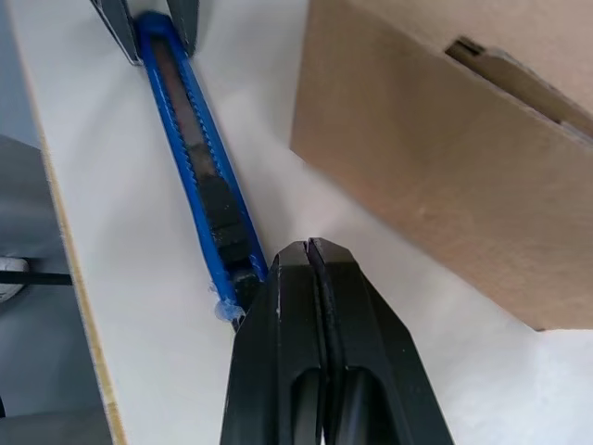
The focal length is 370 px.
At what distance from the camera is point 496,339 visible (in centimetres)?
10.6

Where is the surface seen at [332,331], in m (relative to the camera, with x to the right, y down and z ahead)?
(0.007, 0.019, 0.061)

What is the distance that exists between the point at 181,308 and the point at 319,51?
0.079 m

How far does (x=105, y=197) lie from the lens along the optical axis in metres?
0.121

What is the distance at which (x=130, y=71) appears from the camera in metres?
0.141

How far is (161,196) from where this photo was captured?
121mm

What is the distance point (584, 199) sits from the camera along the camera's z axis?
6.2cm

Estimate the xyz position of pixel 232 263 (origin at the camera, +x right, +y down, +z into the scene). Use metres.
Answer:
(-0.016, 0.012, 0.102)

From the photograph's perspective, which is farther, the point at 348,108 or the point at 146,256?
the point at 146,256

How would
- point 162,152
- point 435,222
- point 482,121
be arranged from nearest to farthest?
point 482,121, point 435,222, point 162,152

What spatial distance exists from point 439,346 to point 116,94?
0.141m

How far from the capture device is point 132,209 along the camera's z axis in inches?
4.71

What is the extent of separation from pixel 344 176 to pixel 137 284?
0.070 m

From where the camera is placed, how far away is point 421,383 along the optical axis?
56 millimetres

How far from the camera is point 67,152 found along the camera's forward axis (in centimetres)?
12.7

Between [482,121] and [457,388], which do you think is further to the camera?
[457,388]

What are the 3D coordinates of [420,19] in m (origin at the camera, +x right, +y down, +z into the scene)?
(0.023, -0.035, 0.063)

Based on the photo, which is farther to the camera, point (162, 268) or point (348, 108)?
point (162, 268)

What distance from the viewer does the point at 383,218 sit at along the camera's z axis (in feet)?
0.363

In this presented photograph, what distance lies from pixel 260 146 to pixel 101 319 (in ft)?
0.241

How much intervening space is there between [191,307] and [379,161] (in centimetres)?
6.7

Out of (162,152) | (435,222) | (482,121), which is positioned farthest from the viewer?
(162,152)
